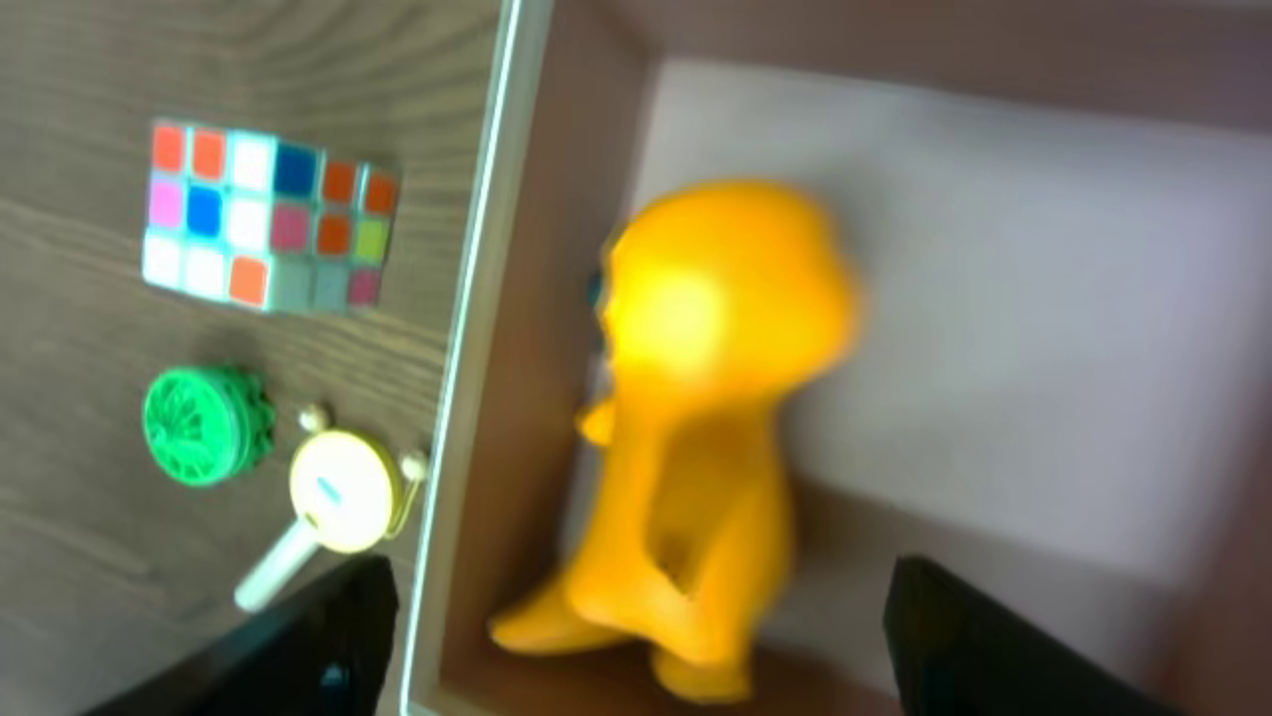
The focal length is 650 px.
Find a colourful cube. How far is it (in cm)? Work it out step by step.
Pixel: (271, 209)
Edges: (249, 306), (280, 140)
Span in pixels = √((280 − 249)² + (306 − 140)²) = 169 px
Physical span ≈ 5.4 cm
Distance = focal length × physical span ÷ span in pixels = 650 × 5.4 ÷ 169 = 20.8 cm
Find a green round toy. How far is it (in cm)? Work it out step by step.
Pixel: (205, 414)
Edges: (144, 427), (271, 427)
Span in pixels = 271 − 144 = 127 px
Physical span ≈ 5.3 cm
Distance = focal length × physical span ÷ span in pixels = 650 × 5.3 ÷ 127 = 27.1 cm
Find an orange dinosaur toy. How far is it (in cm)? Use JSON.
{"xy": [730, 315], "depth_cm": 15.4}
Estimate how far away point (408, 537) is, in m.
0.271
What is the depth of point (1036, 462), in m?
0.190
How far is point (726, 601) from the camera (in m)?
0.161
